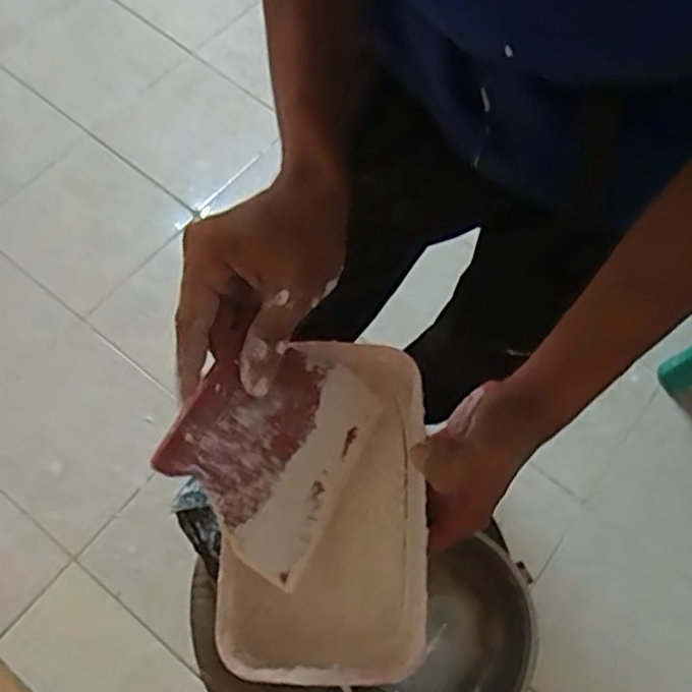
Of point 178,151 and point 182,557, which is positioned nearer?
point 182,557

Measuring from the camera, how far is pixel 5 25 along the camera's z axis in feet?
5.29

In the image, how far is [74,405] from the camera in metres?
1.24

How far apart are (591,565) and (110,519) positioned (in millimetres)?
782

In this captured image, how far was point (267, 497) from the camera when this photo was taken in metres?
0.37

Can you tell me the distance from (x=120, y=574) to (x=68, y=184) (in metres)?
0.78

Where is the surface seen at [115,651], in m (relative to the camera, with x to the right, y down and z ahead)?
(-0.352, 0.467, 1.075)

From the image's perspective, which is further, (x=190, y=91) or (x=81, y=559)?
(x=190, y=91)

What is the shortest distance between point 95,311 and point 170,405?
0.24 metres

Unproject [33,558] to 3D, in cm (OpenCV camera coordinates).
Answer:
(-49.1, 33.3, 110.4)

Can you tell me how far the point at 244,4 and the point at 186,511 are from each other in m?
1.50

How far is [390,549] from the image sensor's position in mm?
425

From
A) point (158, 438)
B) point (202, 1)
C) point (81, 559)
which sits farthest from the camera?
point (202, 1)

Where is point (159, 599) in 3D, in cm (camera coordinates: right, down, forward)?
(-29.6, 40.2, 111.6)

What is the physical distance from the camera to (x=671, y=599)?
1136mm

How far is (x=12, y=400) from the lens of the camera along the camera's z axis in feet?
4.04

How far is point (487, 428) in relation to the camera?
1.304ft

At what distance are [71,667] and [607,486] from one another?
2.889ft

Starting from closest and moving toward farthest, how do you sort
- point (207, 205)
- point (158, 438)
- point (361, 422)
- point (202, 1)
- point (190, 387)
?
1. point (190, 387)
2. point (361, 422)
3. point (158, 438)
4. point (207, 205)
5. point (202, 1)

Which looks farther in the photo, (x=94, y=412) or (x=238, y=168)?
(x=238, y=168)

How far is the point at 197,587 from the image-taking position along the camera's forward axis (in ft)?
2.27

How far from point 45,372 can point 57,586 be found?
377 millimetres

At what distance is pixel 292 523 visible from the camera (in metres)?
0.38
